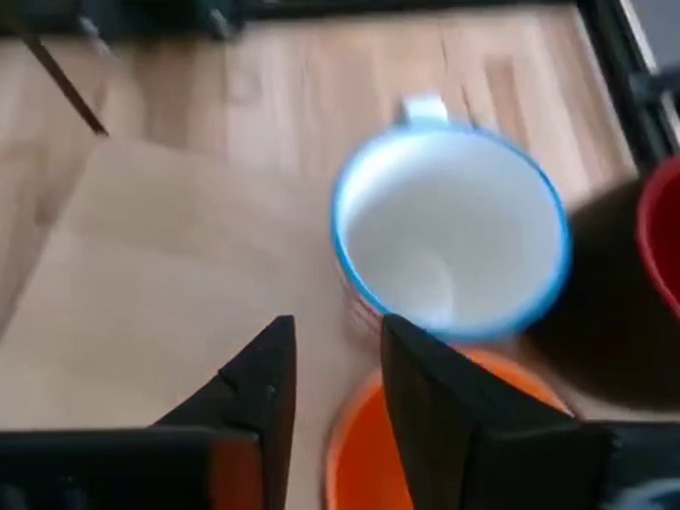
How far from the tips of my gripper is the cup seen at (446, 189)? 9.0 cm.
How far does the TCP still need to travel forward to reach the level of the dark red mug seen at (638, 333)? 4.9 cm.
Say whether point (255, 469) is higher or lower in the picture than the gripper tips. Lower.
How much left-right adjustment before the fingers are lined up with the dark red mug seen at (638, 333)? Right 11.2 cm.
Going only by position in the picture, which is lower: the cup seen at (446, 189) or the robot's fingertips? The robot's fingertips.
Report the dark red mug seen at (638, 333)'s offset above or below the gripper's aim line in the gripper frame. Down 2.9 cm.
